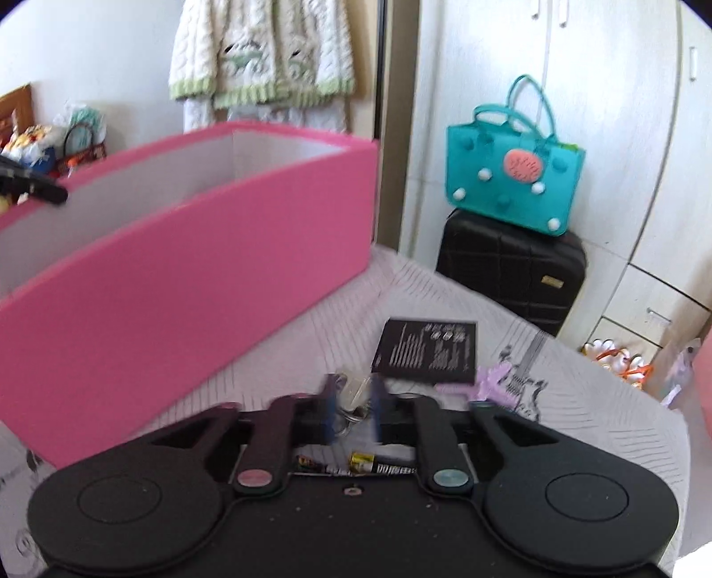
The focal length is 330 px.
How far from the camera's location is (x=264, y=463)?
61 millimetres

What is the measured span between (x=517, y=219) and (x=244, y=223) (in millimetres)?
665

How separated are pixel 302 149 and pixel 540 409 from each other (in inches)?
10.84

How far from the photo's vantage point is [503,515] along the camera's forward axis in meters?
0.044

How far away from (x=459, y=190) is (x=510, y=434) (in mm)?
720

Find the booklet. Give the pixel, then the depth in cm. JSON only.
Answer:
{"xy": [427, 351], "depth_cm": 20.2}

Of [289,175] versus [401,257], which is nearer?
[289,175]

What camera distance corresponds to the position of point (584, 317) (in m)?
0.817

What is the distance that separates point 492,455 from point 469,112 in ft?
2.981

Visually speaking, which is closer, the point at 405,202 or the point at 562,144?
the point at 562,144

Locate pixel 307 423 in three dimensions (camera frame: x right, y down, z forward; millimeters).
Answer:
(-12, 32, 88)

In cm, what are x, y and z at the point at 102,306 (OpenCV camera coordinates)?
(-10.8, -0.1, 11.4)

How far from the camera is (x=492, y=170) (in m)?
0.620

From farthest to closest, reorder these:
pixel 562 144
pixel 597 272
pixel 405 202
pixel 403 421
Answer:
pixel 405 202
pixel 597 272
pixel 562 144
pixel 403 421

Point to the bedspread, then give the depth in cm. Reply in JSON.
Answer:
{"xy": [592, 427], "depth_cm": 16.6}

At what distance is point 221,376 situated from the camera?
0.646 ft

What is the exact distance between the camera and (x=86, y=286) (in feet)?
0.342

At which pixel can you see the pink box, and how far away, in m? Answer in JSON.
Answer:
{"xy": [200, 285], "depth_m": 0.157}

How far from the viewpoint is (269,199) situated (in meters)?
0.167

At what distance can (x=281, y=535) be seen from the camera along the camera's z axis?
44mm
